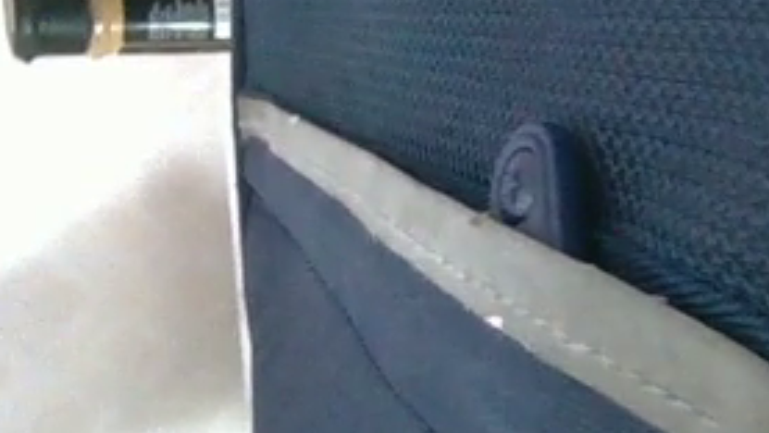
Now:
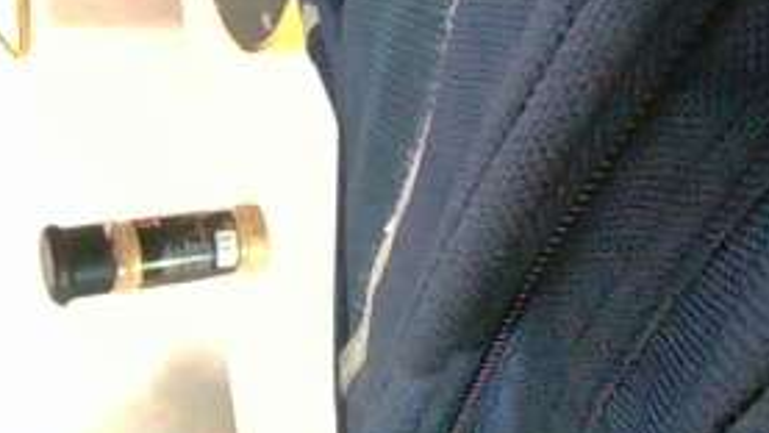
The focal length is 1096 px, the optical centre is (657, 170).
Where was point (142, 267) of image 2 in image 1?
[124, 28]
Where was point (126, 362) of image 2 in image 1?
[114, 168]
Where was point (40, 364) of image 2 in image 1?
[15, 160]
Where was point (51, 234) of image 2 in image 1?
out of view
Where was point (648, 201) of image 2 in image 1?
out of view
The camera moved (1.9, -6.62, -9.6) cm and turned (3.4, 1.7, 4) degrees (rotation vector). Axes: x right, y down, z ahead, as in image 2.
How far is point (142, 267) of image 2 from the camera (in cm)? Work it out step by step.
Match in image 1: (124, 28)
Lens distortion: small
Without the rotation = (124, 28) rotated by (-3.4, -1.7, -4) degrees = (79, 131)
Disparity in y = 131 - 267 = -136 px
Pixels from centre = 131 - 170 = -39 px
Depth = (focal length · move down - pixels from centre · move ahead) / disparity = (1096 · (-6.62) - (-39) · (-9.6)) / (-136) = (-7255.52 - 374.4) / (-136) = -7629.92 / (-136) = 56.1 cm
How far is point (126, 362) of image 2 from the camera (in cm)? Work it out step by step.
Match in image 1: (114, 168)
Lens distortion: small
Without the rotation = (114, 168) rotated by (-3.4, -1.7, -4) degrees = (75, 273)
Disparity in y = 273 - 362 = -89 px
Pixels from centre = 273 - 170 = 103 px
Depth = (focal length · move down - pixels from centre · move ahead) / disparity = (1096 · (-6.62) - 103 · (-9.6)) / (-89) = (-7255.52 - (-988.8)) / (-89) = -6266.72 / (-89) = 70.4 cm
